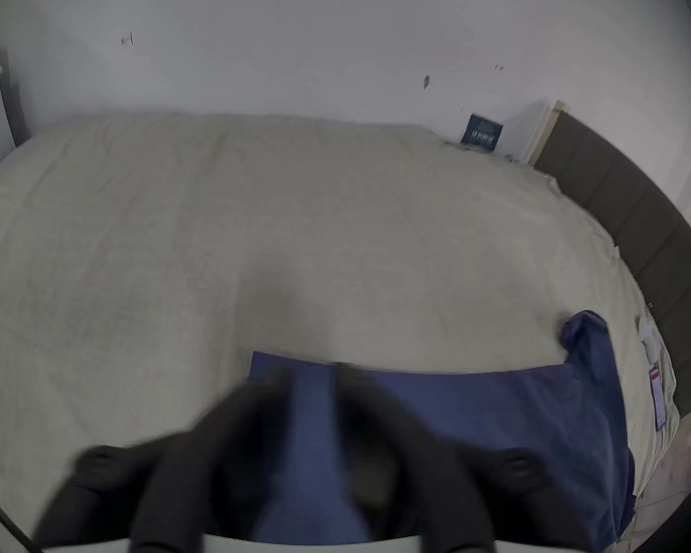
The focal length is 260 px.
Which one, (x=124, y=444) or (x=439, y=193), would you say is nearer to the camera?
(x=124, y=444)

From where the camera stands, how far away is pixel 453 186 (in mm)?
519

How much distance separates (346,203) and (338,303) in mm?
182

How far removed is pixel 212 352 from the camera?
207mm

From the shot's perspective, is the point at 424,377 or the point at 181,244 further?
the point at 181,244

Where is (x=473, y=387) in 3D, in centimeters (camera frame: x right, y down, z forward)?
(13.1, 11.3, 23.5)

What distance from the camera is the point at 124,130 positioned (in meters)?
0.440

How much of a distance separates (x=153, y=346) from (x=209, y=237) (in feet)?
0.492

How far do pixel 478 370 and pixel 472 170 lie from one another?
0.561 metres

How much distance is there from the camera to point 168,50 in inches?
17.27

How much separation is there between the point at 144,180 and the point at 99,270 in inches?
7.94

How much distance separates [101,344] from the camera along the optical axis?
0.171 m

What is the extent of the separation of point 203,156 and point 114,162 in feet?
0.646

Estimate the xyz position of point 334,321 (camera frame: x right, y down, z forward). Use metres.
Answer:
(-0.010, 0.045, 0.259)

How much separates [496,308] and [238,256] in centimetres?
33.5

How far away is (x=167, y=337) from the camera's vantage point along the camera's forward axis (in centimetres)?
20.1

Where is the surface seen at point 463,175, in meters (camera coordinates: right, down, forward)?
(0.300, -0.241, 0.582)

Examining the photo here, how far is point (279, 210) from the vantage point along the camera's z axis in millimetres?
346

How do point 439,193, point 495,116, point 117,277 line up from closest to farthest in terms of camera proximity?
1. point 117,277
2. point 439,193
3. point 495,116

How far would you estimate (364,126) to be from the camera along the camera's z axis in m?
0.698

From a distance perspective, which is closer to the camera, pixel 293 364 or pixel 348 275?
pixel 293 364

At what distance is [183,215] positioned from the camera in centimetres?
29.9

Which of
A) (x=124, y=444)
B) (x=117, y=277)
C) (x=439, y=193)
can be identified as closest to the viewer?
(x=124, y=444)
